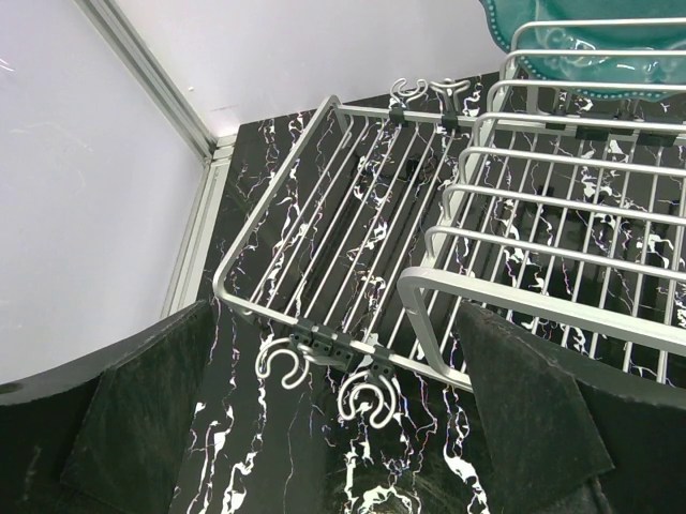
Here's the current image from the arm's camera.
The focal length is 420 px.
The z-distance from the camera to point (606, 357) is thirty-eight centimetres.
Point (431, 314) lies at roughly forty-four centimetres from the camera.
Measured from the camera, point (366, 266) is fifty centimetres away.
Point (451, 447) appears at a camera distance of thirty-seven centimetres.
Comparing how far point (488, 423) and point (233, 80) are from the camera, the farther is point (233, 80).
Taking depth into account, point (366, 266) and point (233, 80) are thirty-seven centimetres apart.
